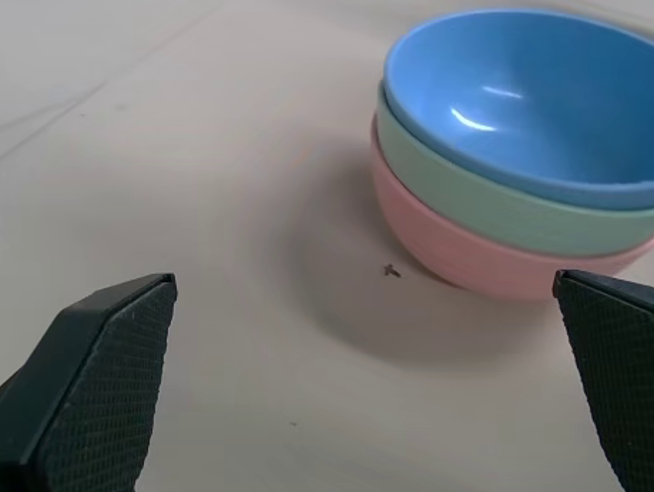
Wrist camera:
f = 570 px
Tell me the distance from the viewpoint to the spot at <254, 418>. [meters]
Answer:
Around 0.202 m.
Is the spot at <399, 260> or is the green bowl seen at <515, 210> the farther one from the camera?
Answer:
The spot at <399, 260> is farther.
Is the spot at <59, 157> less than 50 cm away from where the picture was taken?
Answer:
yes
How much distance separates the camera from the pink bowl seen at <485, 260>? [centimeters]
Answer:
The camera is 20.9 cm from the pink bowl seen at <485, 260>.
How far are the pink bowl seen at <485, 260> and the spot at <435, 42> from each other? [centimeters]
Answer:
Somewhere around 11.6 cm.
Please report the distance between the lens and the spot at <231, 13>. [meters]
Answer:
About 0.430 m from the camera.
